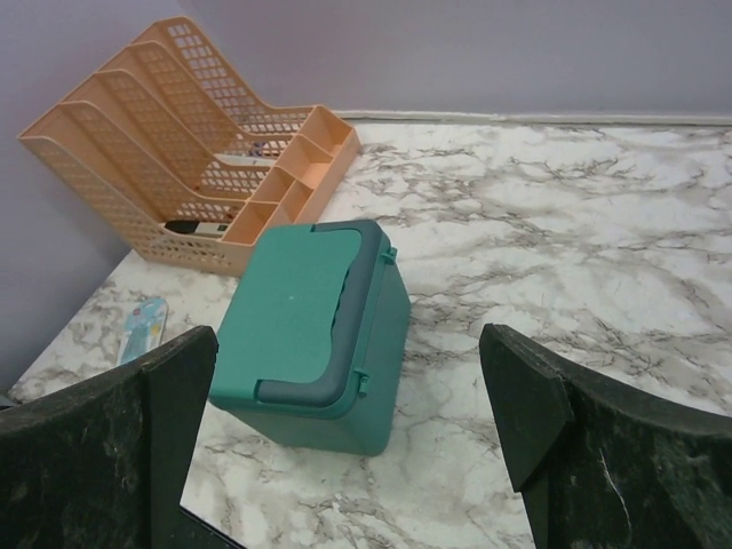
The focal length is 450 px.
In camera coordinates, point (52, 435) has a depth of 70 millimeters.
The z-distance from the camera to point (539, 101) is 738 millimeters.
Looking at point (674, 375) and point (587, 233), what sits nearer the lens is point (674, 375).
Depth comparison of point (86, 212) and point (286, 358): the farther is point (86, 212).
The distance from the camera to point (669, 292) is 492 millimeters.
